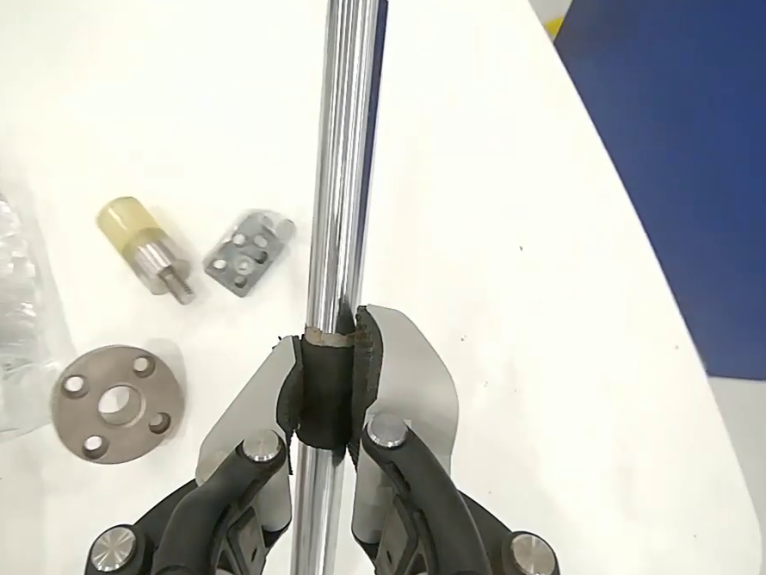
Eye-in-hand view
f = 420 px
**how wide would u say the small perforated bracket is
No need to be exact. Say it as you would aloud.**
three centimetres

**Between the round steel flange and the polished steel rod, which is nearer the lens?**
the polished steel rod

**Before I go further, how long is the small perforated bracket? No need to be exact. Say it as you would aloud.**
five centimetres

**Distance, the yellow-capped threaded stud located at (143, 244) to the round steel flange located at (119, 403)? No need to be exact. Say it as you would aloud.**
eight centimetres

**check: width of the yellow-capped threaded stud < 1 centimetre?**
no

